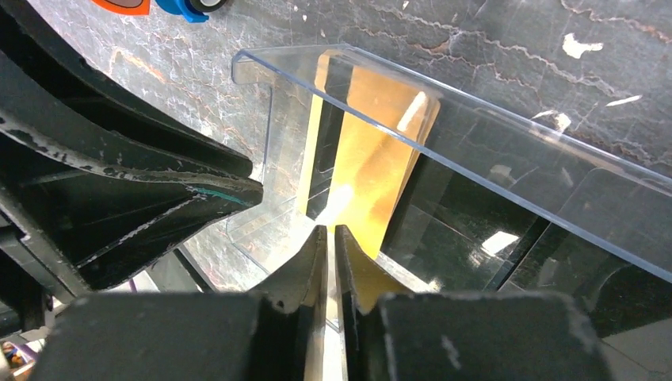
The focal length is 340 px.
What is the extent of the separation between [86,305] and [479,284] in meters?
0.165

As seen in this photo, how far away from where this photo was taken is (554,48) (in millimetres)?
114

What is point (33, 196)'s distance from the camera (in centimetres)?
9.3

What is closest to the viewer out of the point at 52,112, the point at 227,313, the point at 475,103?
the point at 227,313

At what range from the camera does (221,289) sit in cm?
35.9

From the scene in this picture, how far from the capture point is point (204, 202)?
0.474 feet

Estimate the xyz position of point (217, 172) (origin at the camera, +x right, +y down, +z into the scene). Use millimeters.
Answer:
(-48, -8, 139)

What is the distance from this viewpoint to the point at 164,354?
0.100 feet

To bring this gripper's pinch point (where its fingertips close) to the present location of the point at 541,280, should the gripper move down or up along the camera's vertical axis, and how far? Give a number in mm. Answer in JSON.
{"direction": "down", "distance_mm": 21}

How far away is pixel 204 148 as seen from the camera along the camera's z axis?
153mm

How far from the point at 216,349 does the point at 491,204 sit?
0.458ft

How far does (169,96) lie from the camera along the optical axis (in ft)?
0.919

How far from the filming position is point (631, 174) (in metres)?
0.109

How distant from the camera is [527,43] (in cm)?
11.8

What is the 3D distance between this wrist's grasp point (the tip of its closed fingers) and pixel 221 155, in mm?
63

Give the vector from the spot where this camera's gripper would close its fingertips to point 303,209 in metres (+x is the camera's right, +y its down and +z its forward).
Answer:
(-0.019, -0.005, 0.075)

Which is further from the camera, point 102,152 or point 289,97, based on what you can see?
point 289,97

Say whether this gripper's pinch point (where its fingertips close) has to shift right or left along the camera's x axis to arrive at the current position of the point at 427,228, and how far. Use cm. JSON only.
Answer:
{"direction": "right", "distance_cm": 4.8}

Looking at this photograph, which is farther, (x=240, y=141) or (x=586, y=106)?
(x=240, y=141)

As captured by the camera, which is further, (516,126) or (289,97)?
(289,97)

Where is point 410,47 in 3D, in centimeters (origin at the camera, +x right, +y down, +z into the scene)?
(3.2, -6.1, 14.4)

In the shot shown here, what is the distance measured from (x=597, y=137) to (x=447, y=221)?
0.221ft

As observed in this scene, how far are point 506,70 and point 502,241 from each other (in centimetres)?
7.2

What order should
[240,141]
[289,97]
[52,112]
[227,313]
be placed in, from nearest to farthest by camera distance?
[227,313] → [52,112] → [289,97] → [240,141]

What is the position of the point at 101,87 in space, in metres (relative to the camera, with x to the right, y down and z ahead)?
(-0.079, -0.035, 0.115)

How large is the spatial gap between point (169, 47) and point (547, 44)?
249mm

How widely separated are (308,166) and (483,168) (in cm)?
12.6
